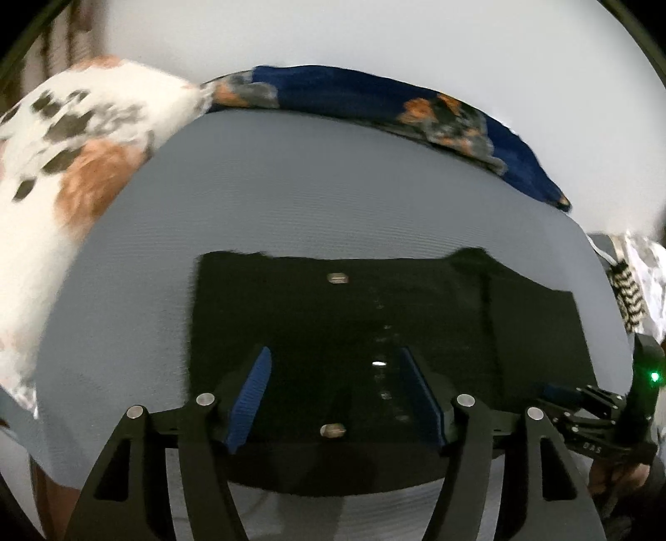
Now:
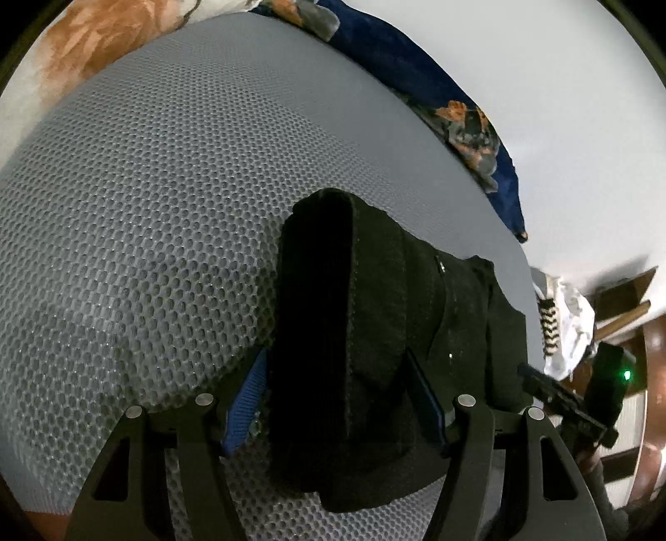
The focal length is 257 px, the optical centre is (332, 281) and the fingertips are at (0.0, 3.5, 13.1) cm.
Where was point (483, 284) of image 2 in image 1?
[469, 276]
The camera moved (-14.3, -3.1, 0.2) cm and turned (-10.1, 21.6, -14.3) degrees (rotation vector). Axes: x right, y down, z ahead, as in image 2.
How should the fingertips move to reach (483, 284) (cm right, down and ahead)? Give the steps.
Match in image 1: (469, 276)
Lens distortion: too large to triangulate
Depth ≈ 28.2 cm
Right of the camera ≈ 19.0 cm
Down from the camera ≈ 0.4 cm
From the fingertips = (right, down, depth) − fingertips = (19.0, 0.4, 28.2) − (0.0, 3.5, 13.1) = (19.0, -3.1, 15.1) cm
Between the fingers? no
